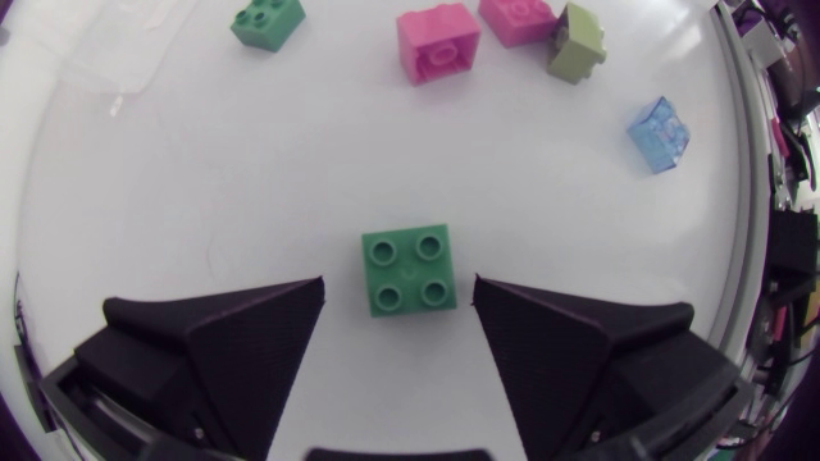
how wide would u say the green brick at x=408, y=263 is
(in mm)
about 31 mm
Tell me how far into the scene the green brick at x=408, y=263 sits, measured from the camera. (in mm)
about 100 mm
